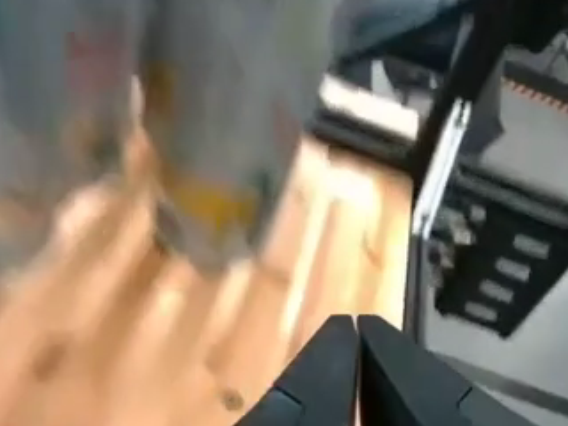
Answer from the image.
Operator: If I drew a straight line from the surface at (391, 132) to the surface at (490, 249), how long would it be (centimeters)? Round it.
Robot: 20 cm
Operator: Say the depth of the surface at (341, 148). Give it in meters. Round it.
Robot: 0.66 m
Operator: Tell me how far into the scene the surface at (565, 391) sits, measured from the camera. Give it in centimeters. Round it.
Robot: 161 cm
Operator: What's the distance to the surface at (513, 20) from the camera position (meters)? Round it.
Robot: 0.57 m
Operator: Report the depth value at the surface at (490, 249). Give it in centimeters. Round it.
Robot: 72 cm
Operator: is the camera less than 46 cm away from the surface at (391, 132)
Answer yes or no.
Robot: no
